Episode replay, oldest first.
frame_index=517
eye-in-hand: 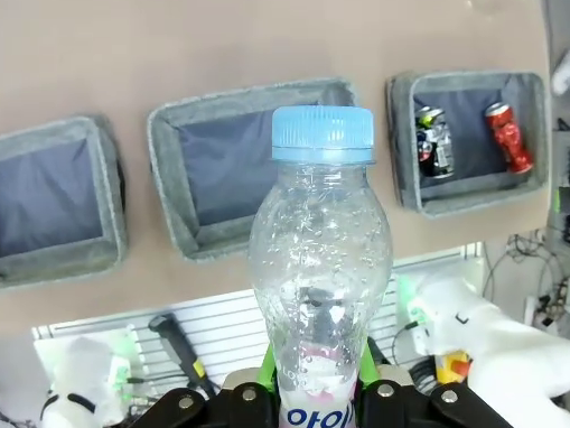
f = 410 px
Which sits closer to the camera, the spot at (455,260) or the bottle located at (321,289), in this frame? The bottle located at (321,289) is closer to the camera.
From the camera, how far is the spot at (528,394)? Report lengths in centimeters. The depth is 50.5 cm.
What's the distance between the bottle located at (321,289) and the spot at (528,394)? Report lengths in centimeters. ~60.4 cm
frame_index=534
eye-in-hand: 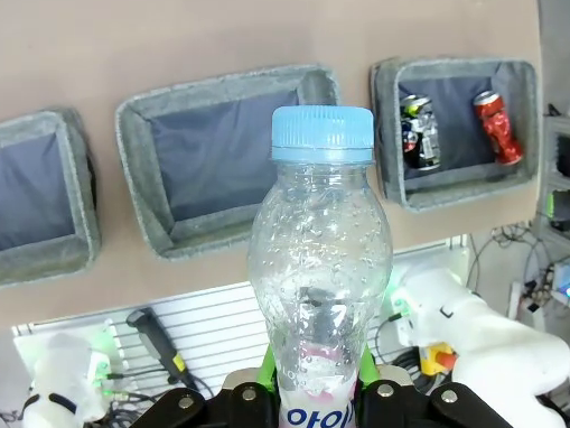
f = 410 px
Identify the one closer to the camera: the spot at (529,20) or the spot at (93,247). That would be the spot at (93,247).
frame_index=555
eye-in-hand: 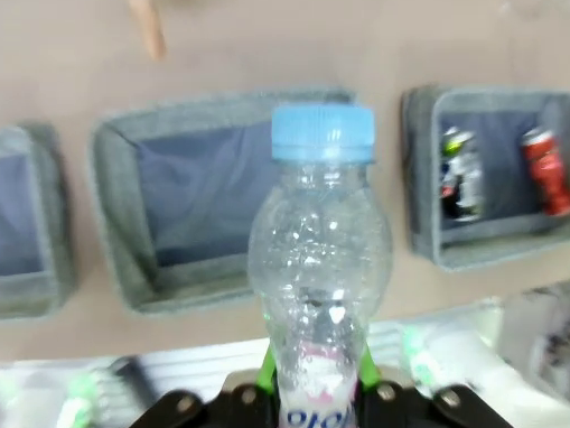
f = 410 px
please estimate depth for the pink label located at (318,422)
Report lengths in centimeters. 10.6 cm, roughly.
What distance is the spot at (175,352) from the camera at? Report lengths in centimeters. The camera is 67.5 cm from the spot at (175,352).
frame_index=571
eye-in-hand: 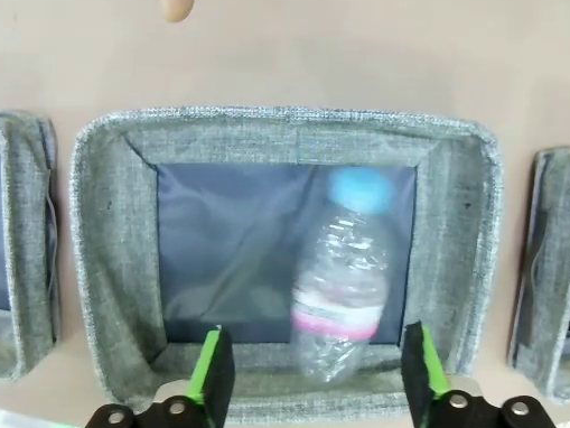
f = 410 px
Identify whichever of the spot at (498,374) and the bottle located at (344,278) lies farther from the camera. The more distant is the spot at (498,374).
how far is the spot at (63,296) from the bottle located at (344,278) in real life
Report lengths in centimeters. About 25.9 cm.
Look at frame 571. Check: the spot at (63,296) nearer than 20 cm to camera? No
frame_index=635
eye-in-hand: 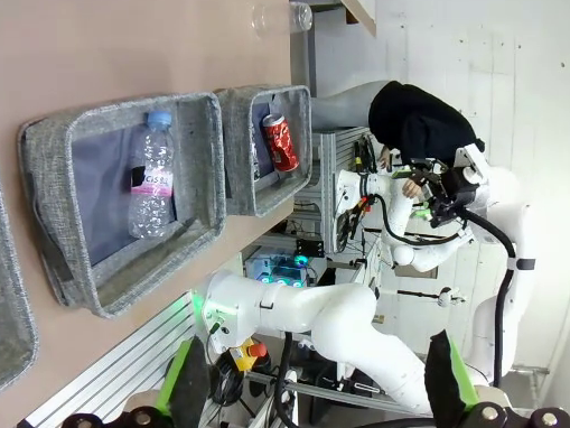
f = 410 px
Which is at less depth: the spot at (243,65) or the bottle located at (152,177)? The bottle located at (152,177), by the look of it.
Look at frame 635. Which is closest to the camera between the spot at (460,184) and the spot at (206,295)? Closer: the spot at (460,184)
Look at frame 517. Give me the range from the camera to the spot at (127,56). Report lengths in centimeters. Roughly 54.3 cm from the viewpoint.
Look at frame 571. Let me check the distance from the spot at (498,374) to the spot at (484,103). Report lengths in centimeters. Close to 27.0 cm.
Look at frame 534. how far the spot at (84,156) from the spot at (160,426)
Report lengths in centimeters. It comes to 49.5 cm.
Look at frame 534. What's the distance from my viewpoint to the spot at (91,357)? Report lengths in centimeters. It's roughly 74.0 cm from the lens.
